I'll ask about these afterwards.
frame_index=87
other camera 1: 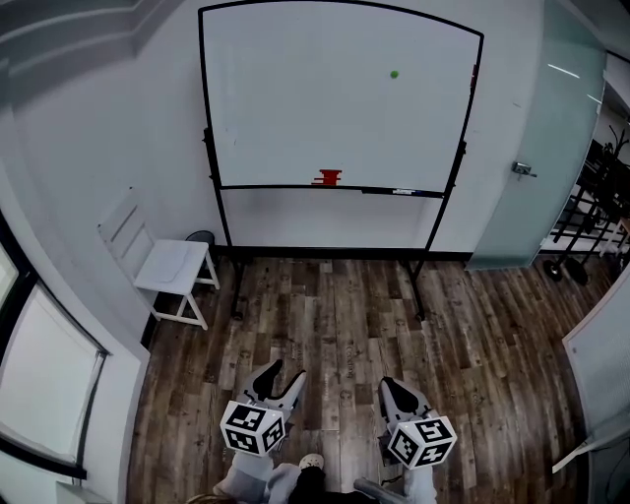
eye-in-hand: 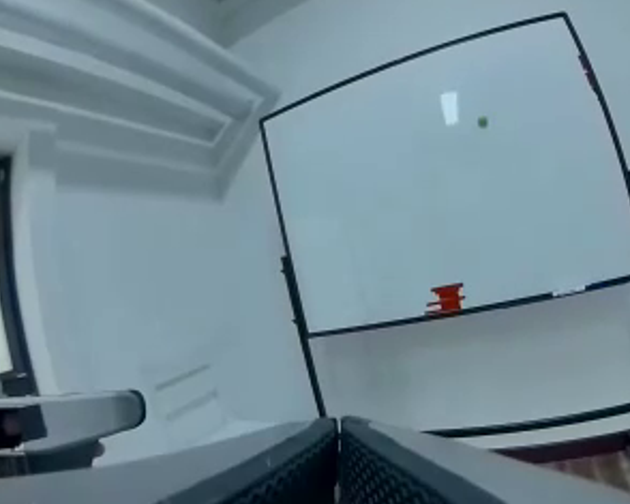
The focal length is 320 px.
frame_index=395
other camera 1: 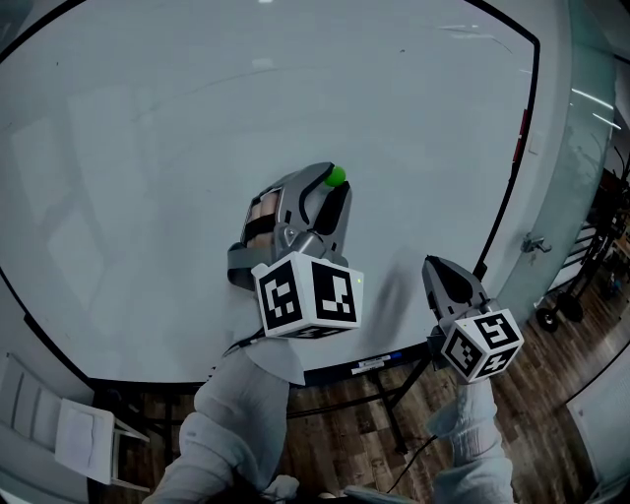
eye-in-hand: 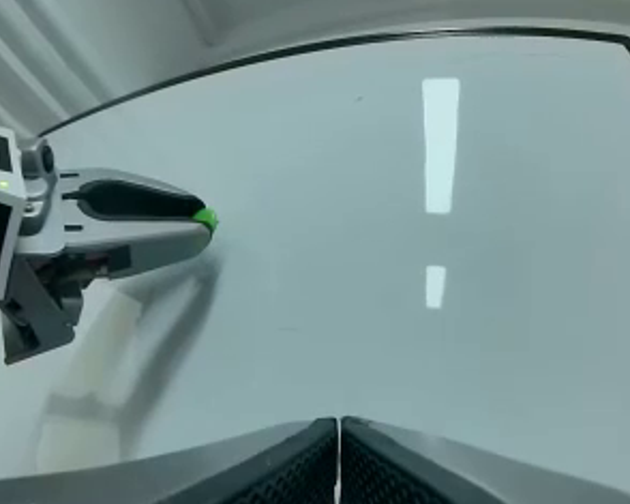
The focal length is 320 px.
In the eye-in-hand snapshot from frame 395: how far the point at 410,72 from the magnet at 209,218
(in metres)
Somewhere around 0.27 meters.

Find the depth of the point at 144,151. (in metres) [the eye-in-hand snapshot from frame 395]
It's roughly 0.42 meters from the lens.

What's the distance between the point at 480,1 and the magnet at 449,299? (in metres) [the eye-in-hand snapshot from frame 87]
It's about 1.35 meters.

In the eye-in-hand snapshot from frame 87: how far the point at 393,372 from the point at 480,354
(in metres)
Just about 0.40 meters.

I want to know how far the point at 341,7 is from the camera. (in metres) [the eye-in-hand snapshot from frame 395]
Looks like 1.65 meters.

